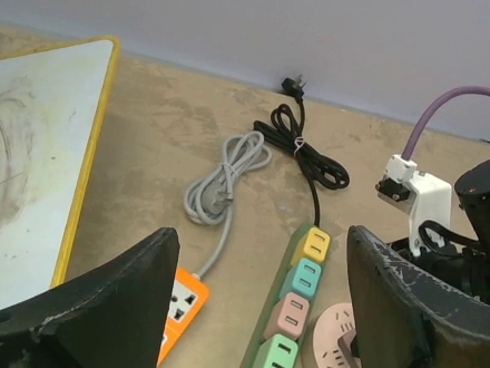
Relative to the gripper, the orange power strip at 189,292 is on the left.
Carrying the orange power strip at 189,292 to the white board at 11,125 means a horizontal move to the left in the frame.
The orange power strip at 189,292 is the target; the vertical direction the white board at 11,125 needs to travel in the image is down.
